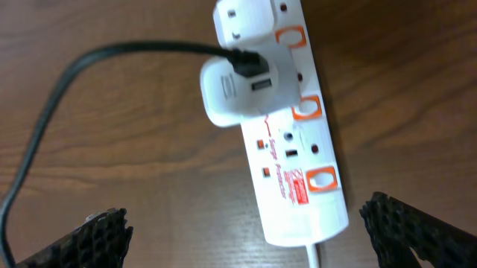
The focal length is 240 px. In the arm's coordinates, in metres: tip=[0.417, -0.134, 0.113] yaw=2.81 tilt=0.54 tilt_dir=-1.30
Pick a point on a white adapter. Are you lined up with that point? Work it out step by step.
White adapter: pixel (241, 97)
Spot straight below the gripper: (277, 179)
Gap right in the image: about -0.018 m
Gap up in the image: about 0.058 m
Image right, in the arm's axes = (cos(yaw), sin(yaw)) = (cos(2.81), sin(2.81)) = (-0.946, 0.326)
Image up, in the arm's axes = (-sin(yaw), cos(yaw)) = (-0.326, -0.946)
Move = gap right * image right + gap up * image up = -0.018 * (-0.946, 0.326) + 0.058 * (-0.326, -0.946) = (-0.002, -0.061) m
Goal = tip + move = (0.417, -0.134) + (-0.002, -0.061) = (0.415, -0.195) m
Distance to move = sqrt((-0.002)^2 + (-0.061)^2) = 0.061 m
Lined up (within 0.02 m)? 0.061 >= 0.02, so no
